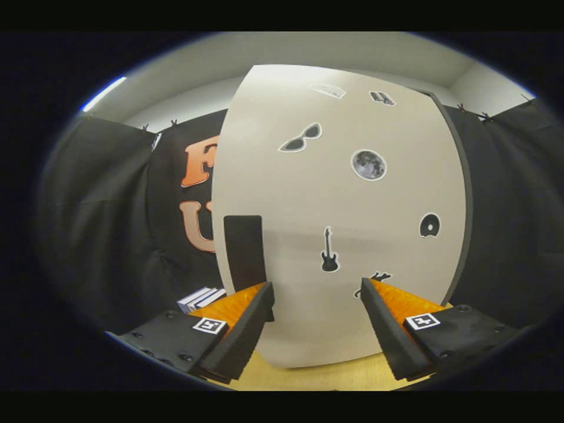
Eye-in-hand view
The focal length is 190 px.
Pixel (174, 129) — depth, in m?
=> 0.826 m.
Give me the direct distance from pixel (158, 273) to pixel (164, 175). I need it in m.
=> 0.571 m.
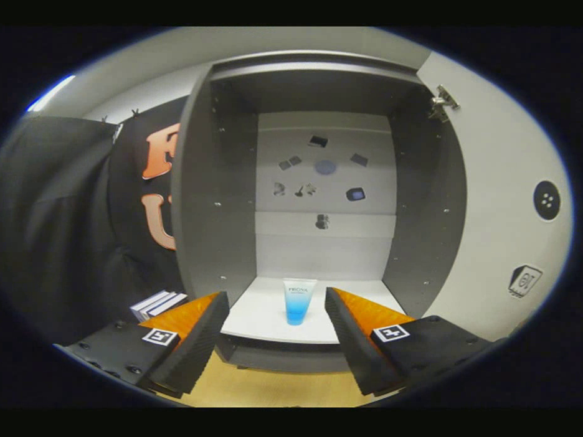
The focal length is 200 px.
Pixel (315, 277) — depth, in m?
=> 0.534 m.
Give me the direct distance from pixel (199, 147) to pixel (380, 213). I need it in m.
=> 0.448 m.
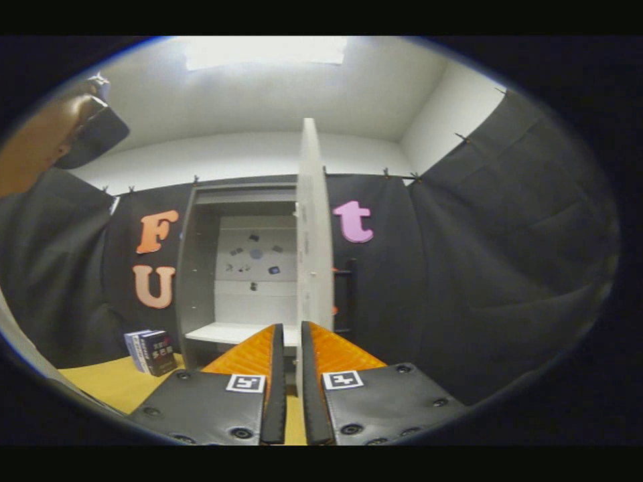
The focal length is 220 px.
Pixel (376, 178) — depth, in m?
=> 1.239 m.
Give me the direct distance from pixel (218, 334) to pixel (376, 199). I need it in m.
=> 1.073 m.
